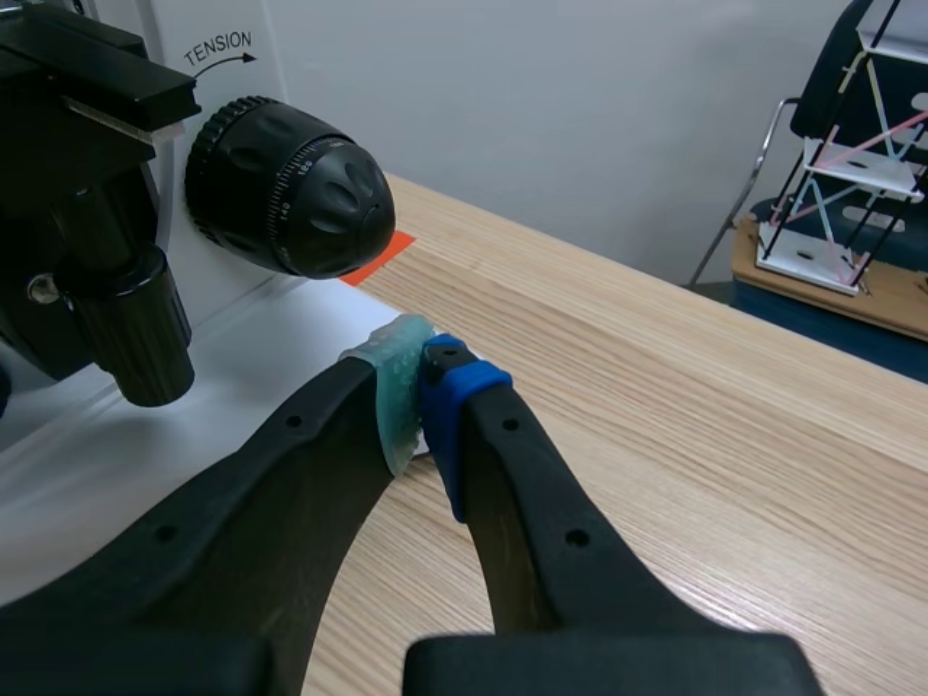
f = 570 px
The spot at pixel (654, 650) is 7.3 inches above the tabletop.
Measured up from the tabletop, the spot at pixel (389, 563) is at 0.0 inches.
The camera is 9.1 inches above the tabletop.
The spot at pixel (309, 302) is 2.5 inches above the tabletop.
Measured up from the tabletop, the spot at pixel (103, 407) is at 2.7 inches.
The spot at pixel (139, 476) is 2.1 inches above the tabletop.
